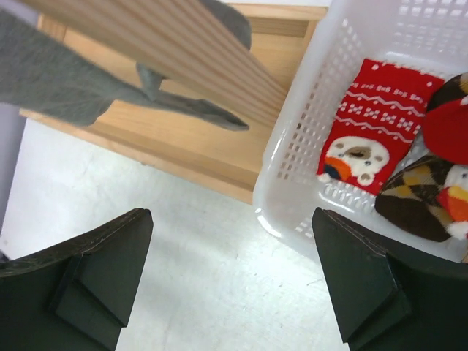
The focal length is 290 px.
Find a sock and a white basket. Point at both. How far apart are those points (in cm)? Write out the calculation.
Sock: at (381, 111), depth ≈ 28.9 cm
White basket: at (420, 34), depth ≈ 28.0 cm
Offset in the image plane ≈ 8.1 cm
Depth offset = 28.9 − 28.0 = 0.9 cm
Total distance = √(offset in the image plane² + depth offset²) = √(8.1² + 0.9²) = 8.1 cm
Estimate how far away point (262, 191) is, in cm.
28.0
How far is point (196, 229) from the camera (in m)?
0.439
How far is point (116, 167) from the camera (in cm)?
52.3
